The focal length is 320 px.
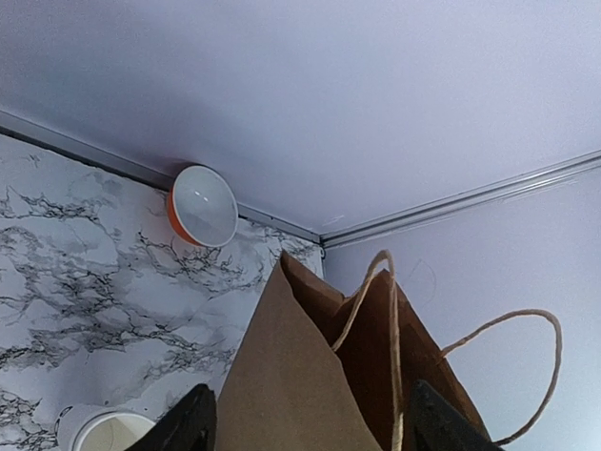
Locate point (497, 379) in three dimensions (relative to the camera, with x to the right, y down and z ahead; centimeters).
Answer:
(41.3, 32.0, 53.4)

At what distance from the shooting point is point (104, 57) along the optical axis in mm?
247

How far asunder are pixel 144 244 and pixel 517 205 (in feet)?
2.35

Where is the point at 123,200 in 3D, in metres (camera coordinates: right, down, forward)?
(-0.232, -0.033, 0.378)

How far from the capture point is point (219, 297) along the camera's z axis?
0.47 m

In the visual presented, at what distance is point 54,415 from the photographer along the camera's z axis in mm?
222

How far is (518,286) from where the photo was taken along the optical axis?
56.0cm

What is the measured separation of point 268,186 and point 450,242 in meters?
0.42

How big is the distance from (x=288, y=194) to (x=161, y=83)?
0.32 meters

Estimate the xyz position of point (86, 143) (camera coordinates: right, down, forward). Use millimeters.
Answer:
(-278, -107, 345)

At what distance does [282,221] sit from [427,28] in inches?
19.01

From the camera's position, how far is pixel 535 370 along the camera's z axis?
492 mm

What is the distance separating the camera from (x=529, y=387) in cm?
48.9

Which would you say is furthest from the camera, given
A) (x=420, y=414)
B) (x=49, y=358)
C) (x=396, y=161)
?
(x=396, y=161)

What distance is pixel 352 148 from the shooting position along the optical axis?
1.518 ft

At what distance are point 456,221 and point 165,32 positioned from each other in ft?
2.18

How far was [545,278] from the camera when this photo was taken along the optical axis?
53.0cm

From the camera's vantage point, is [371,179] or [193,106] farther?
[371,179]

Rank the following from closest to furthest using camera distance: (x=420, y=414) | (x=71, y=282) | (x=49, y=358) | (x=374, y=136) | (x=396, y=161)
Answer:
(x=420, y=414), (x=49, y=358), (x=71, y=282), (x=374, y=136), (x=396, y=161)

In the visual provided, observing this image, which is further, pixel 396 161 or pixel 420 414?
pixel 396 161

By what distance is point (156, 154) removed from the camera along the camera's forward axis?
1.344 ft

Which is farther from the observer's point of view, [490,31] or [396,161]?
[396,161]

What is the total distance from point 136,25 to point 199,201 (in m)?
0.28
